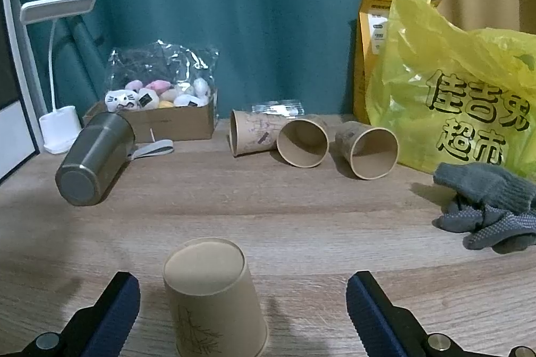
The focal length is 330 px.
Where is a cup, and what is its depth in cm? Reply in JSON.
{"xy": [216, 315], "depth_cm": 18.1}
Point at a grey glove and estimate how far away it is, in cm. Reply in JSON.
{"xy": [482, 183], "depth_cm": 28.8}
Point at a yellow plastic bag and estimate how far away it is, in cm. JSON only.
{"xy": [458, 96], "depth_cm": 37.5}
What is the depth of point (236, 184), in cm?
43.8
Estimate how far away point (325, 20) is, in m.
0.539
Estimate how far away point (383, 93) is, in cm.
45.0
